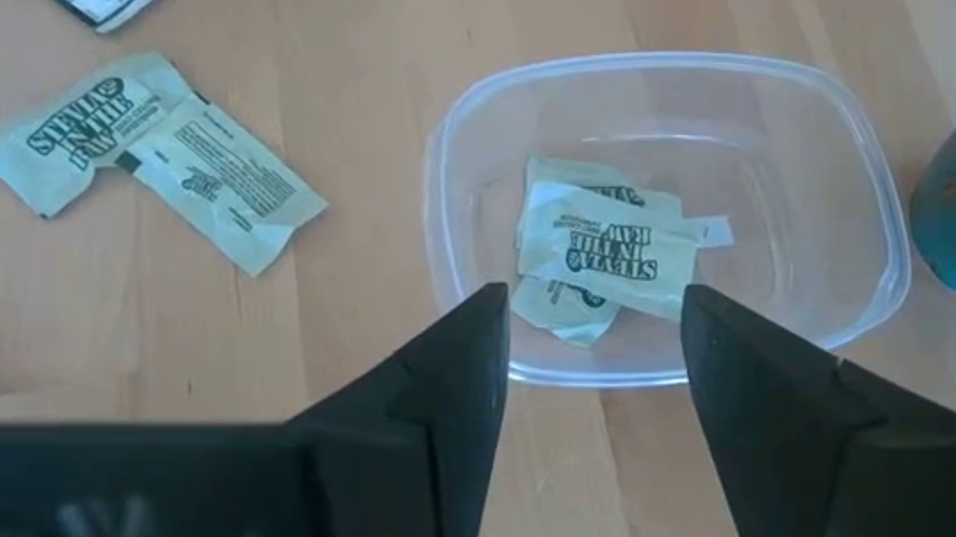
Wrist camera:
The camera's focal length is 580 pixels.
To fit around the small green-white packet near [196, 159], the fingers should spread 0.034 m.
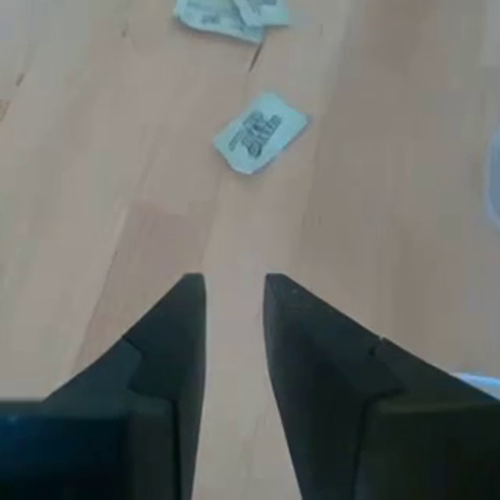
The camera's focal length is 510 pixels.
To fit around the green-and-white packet near [258, 134], the fingers should spread 0.033 m.
